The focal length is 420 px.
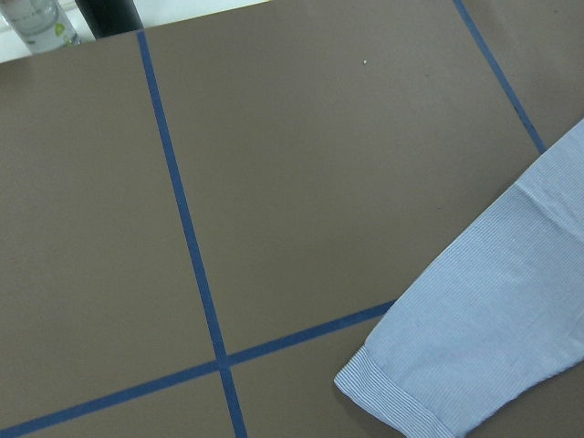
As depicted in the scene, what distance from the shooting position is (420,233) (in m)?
0.440

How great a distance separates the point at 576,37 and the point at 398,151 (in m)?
0.293

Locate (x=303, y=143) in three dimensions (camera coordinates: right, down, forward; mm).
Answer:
(12, -86, 470)

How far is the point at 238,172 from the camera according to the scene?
0.456 meters

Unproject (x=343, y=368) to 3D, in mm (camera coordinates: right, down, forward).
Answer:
(47, 134, 387)

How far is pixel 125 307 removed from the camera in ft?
1.331

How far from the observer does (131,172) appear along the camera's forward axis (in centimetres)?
45.2

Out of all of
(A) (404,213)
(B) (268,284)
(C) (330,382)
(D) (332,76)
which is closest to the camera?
(C) (330,382)

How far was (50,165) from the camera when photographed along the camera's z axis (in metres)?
0.452

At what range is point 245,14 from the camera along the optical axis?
52.8 cm

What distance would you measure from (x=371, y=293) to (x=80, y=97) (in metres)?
0.387

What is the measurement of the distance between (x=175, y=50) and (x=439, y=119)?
0.320m

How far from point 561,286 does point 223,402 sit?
35.0 cm

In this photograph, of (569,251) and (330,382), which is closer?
(330,382)

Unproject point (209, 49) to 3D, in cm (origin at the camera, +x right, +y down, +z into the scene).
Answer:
(-9.9, -20.6, 50.8)

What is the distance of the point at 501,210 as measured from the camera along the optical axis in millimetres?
450

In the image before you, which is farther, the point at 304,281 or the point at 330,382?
the point at 304,281

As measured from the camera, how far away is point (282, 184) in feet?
1.487

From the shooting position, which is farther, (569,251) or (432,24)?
(432,24)

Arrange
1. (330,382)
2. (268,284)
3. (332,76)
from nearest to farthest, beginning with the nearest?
1. (330,382)
2. (268,284)
3. (332,76)

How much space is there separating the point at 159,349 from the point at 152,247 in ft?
0.327

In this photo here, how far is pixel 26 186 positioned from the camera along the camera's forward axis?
44.3 centimetres

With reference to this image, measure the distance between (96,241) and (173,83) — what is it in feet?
0.655
